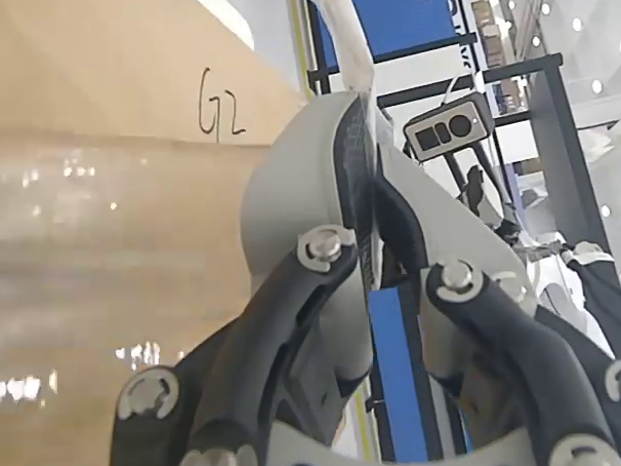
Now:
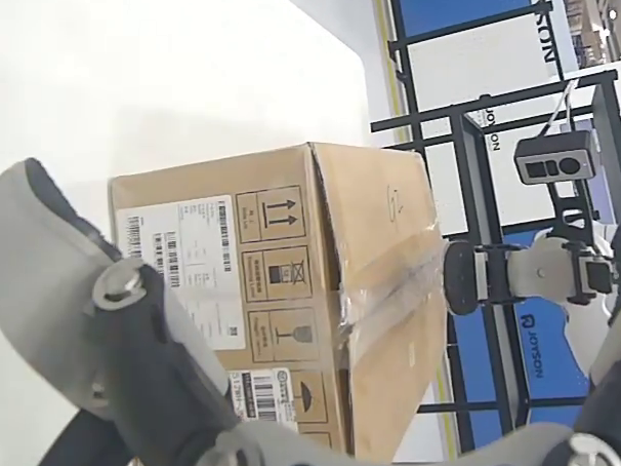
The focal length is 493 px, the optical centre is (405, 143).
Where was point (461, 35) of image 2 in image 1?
[383, 65]
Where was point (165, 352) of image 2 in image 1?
on the gripper
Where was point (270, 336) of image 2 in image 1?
out of view
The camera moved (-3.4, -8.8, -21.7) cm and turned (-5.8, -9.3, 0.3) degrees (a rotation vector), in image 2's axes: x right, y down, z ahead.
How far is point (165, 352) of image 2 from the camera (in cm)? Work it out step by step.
Same point in image 1: it moves with the camera, so can't triangulate
Estimated depth ≈ 6.9 cm
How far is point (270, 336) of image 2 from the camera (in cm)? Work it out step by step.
Same point in image 1: out of view, so can't triangulate
Estimated depth ≈ 30.4 cm
